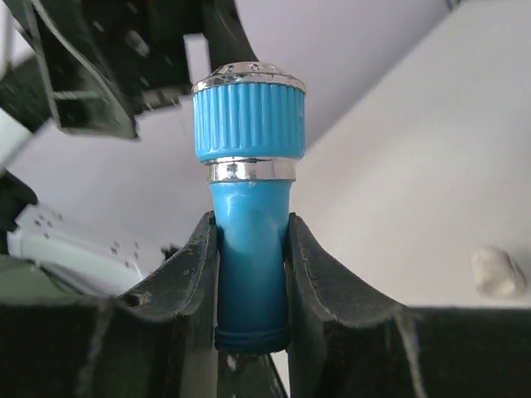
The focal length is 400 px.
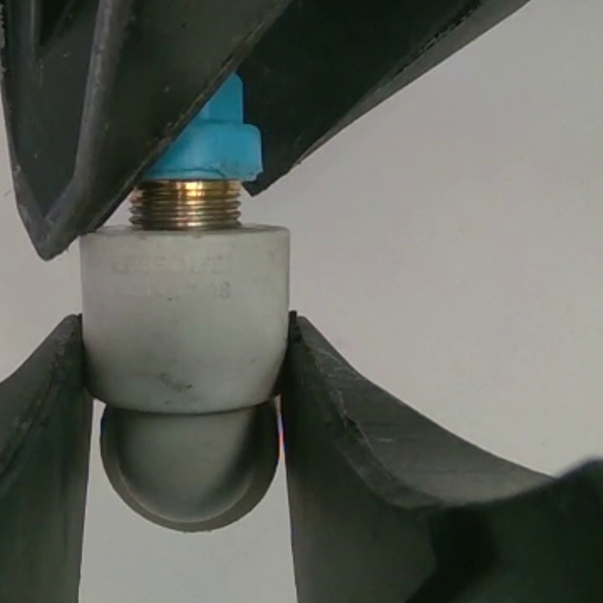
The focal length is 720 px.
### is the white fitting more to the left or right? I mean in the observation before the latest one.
right

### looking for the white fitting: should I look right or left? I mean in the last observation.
left

